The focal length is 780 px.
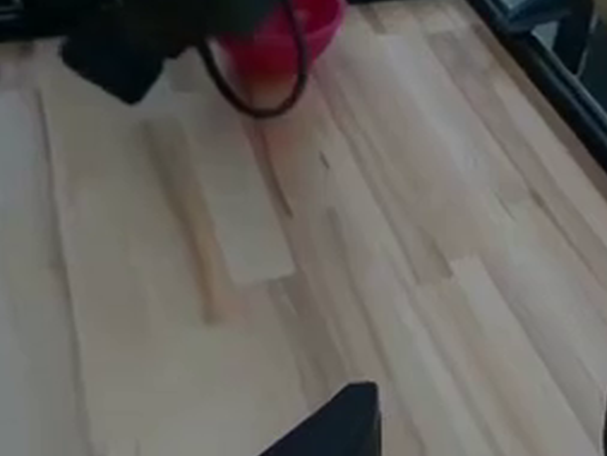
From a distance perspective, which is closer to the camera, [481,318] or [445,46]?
[481,318]

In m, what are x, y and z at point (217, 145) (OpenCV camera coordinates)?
(-0.060, -0.059, 0.590)

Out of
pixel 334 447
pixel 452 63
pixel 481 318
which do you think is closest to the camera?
pixel 334 447

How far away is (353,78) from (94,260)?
0.27m

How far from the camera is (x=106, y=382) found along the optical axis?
0.44 m

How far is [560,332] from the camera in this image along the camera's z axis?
462 mm

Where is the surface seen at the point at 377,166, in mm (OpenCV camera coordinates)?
(56, -44, 573)

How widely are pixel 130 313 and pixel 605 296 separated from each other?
29.6 cm

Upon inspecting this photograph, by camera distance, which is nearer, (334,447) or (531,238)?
(334,447)

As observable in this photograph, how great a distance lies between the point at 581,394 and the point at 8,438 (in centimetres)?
31.1

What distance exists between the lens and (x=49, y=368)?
0.45 meters

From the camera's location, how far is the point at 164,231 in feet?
1.73

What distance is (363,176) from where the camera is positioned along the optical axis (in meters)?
0.57

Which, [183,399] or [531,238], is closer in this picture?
[183,399]

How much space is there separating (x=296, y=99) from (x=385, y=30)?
0.487ft

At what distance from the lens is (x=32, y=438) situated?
419 mm

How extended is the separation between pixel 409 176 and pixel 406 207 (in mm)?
33

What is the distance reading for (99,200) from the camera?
54.9cm

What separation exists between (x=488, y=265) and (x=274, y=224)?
145 millimetres

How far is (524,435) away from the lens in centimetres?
41.1

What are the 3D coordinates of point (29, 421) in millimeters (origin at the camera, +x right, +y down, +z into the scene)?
(-141, 102, 426)

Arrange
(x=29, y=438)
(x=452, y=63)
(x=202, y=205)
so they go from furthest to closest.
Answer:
(x=452, y=63) → (x=202, y=205) → (x=29, y=438)

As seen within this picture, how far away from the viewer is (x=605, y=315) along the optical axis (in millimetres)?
471
